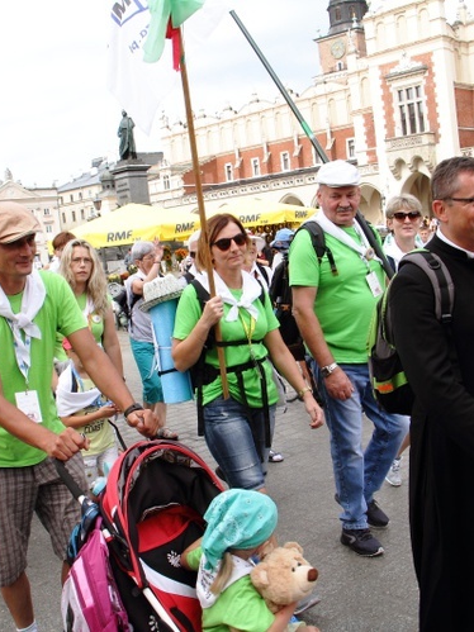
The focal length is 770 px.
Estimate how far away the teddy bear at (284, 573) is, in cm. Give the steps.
Endpoints: (266, 552), (305, 608)
Actual size ≈ 23.5 cm
Size in the image = √((305 - 266)² + (608 - 552)²) = 68 px
Distance = focal length × actual size / size in the image = 770 × 23.5 / 68 = 266.1 cm
